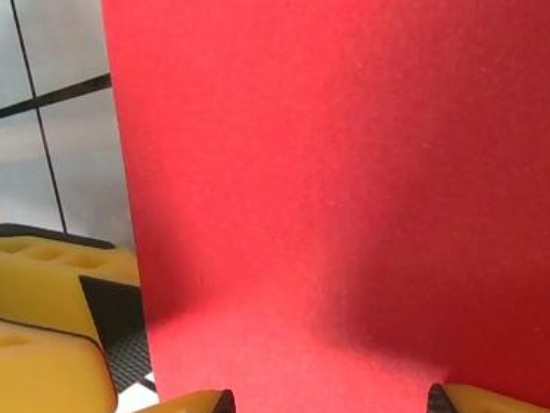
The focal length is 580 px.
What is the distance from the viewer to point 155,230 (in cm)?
14.1

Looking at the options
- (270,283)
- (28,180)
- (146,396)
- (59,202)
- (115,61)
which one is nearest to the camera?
(270,283)

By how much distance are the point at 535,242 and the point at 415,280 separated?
0.82 inches

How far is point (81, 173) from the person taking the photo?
0.204 meters

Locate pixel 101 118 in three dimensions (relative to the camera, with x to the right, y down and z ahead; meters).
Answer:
(-0.052, -0.027, 0.181)

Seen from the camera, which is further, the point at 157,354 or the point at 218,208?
the point at 157,354

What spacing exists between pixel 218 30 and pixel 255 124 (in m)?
0.019

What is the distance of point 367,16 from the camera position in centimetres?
8.6

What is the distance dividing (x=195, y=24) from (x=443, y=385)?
0.080 m

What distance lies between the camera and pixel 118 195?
0.185 metres

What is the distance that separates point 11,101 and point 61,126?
0.052 metres

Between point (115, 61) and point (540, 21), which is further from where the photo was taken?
point (115, 61)

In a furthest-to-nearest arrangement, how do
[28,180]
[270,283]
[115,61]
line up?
[28,180], [115,61], [270,283]

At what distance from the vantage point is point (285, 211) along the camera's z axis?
0.108 metres

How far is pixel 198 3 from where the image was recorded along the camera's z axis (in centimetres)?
11.3

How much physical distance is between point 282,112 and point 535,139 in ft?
0.148

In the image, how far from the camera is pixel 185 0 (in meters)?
0.115

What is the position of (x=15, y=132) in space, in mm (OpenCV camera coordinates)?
(-107, -31, 249)

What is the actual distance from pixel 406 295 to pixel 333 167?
2.4cm

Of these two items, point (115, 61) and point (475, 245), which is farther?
point (115, 61)

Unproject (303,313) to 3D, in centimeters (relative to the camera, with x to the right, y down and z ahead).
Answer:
(0.5, 2.0, 11.1)

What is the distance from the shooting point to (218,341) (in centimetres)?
13.2

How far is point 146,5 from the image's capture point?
12.4 centimetres
